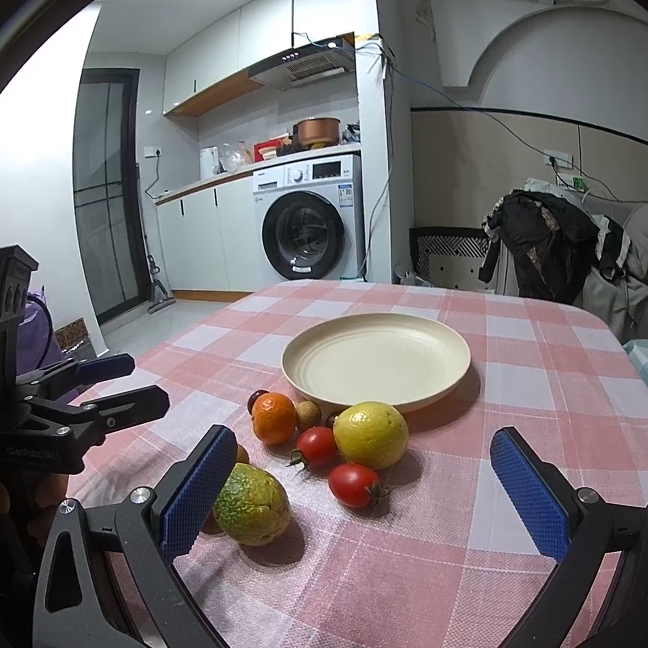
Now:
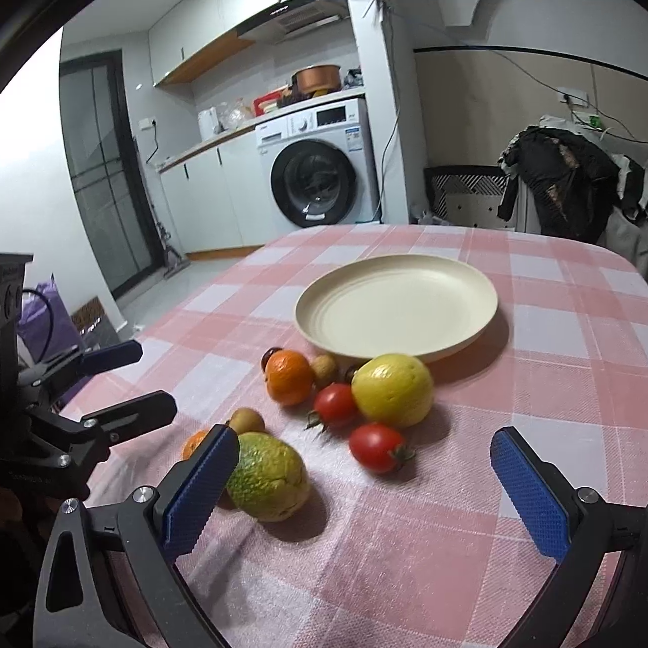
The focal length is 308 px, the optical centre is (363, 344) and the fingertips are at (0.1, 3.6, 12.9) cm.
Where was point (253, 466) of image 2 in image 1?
[240, 491]
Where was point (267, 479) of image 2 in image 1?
[253, 504]
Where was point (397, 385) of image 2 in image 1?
[375, 429]
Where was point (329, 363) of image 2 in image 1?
[312, 408]
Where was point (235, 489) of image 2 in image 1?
[222, 511]
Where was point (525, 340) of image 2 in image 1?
[495, 394]
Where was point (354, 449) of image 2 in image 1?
[333, 486]
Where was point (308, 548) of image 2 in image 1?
[286, 573]
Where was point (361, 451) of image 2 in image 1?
[340, 487]
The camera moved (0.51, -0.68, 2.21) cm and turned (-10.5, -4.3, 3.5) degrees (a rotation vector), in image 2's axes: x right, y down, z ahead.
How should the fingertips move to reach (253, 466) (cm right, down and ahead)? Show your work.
Match in image 1: (240, 491)
Lens distortion: too large to triangulate
Depth: about 14.6 cm
Right of the camera: about -5.9 cm
Down from the camera: about 6.4 cm
Offset = (right, down, depth) - fingertips = (-5.9, 6.4, 14.6) - (0.1, 3.6, 12.9) = (-6.0, 2.8, 1.7) cm
Between the fingers? no
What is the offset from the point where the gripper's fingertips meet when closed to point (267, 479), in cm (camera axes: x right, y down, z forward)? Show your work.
Match in image 1: (253, 504)
Lens distortion: too large to triangulate
Depth: about 14.5 cm
Right of the camera: about -5.0 cm
Down from the camera: about 7.1 cm
Offset = (right, down, depth) - fingertips = (-5.0, 7.1, 14.5) - (0.1, 3.6, 12.9) = (-5.1, 3.5, 1.6) cm
Between the fingers? no
